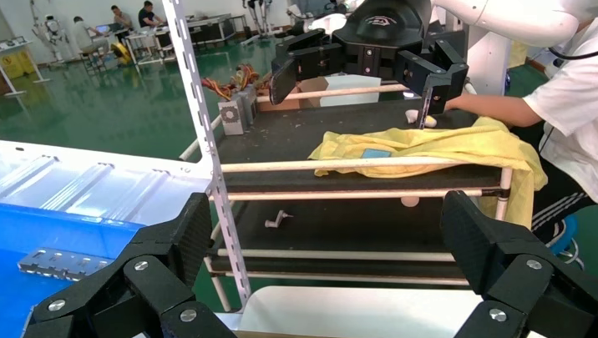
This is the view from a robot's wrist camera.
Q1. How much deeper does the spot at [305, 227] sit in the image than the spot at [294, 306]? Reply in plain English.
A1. About 76 centimetres.

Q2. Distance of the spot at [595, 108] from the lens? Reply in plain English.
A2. I'd estimate 98 centimetres.

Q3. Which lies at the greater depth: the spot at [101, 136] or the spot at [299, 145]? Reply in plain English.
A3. The spot at [101, 136] is further away.

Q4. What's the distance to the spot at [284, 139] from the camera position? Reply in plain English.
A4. I'd say 148 centimetres.

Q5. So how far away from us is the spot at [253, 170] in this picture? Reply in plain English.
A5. Roughly 127 centimetres from the viewpoint.

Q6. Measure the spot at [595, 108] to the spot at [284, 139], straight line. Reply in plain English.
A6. Roughly 100 centimetres in a straight line.

